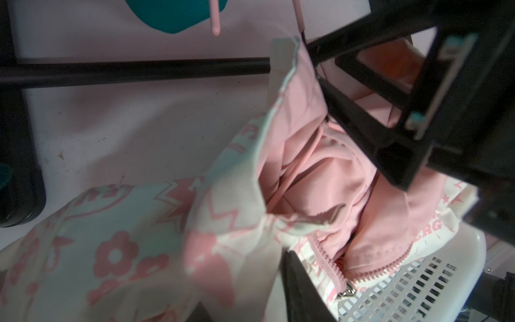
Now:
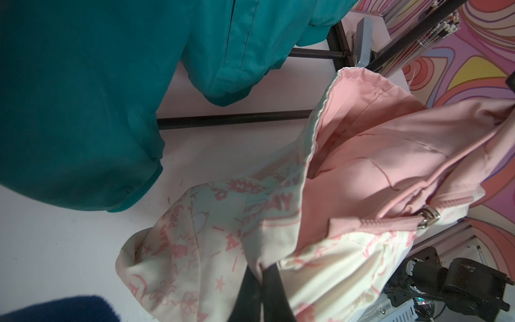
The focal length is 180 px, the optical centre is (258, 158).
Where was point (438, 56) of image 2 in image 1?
out of view
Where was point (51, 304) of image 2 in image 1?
out of view
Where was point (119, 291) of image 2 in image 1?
out of view
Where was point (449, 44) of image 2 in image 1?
out of view
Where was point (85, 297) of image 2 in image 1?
out of view
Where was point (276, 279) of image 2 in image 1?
on the gripper
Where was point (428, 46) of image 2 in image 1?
out of view
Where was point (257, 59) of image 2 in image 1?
out of view
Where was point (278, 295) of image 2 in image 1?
on the gripper
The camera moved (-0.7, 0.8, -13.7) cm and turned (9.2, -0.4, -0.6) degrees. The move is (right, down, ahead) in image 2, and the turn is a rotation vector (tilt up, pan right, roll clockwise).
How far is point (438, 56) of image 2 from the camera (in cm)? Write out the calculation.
In image 1: out of view, so can't triangulate
Depth ≈ 58.4 cm
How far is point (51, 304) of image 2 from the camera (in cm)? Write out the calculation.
In image 1: out of view, so can't triangulate
Depth ≈ 24.7 cm
